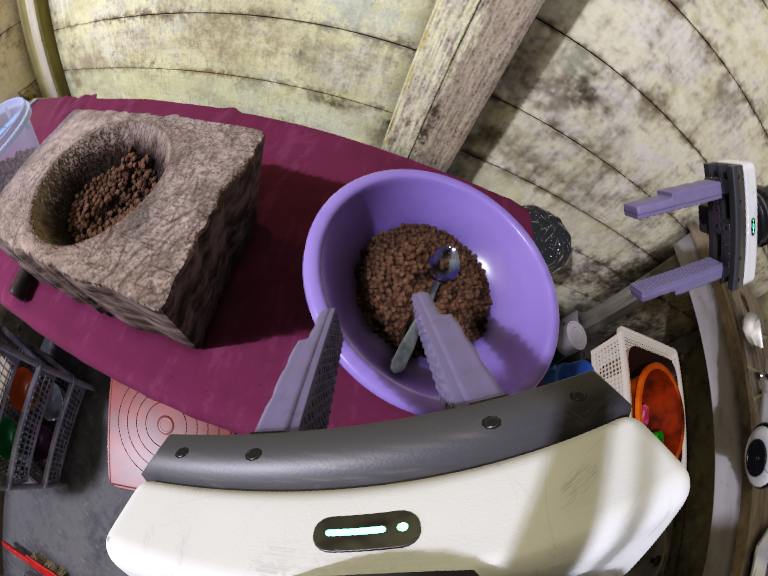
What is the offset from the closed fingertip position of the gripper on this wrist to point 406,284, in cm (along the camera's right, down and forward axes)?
(2.7, -2.3, 11.2)

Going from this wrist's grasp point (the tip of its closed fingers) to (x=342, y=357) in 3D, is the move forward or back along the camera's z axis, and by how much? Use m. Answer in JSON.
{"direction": "forward", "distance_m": 0.025}

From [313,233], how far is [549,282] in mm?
262

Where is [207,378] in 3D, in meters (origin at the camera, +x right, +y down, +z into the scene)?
(-0.166, 0.085, 0.260)

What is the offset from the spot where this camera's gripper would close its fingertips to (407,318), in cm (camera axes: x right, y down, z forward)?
(2.8, 1.1, 11.1)

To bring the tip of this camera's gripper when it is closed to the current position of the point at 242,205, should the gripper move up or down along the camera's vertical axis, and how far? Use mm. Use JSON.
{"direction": "up", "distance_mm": 94}

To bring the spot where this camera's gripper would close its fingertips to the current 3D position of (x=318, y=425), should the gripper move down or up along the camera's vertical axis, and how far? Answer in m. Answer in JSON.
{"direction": "down", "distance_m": 0.034}

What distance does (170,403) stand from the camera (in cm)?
24.2

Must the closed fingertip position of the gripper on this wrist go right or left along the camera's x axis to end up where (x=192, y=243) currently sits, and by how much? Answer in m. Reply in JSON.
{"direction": "left", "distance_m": 0.125}

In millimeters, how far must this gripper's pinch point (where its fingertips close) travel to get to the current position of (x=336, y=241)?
134

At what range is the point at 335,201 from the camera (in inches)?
11.76

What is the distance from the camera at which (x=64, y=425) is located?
1.752 ft

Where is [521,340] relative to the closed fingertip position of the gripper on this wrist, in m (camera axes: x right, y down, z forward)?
(0.157, 0.039, 0.119)

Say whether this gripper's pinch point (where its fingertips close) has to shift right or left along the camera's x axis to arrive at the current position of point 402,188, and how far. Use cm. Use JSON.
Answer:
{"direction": "right", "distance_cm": 2.6}

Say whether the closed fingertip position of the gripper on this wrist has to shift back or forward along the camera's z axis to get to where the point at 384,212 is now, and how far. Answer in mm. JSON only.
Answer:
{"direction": "forward", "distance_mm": 159}

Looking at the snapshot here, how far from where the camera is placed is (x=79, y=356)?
22.3 cm

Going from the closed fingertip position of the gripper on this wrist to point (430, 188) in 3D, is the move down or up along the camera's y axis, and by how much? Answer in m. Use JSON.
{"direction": "up", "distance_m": 0.138}

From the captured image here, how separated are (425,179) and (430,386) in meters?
0.231

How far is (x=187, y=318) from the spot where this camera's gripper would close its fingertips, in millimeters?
146

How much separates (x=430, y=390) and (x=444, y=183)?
0.236 m
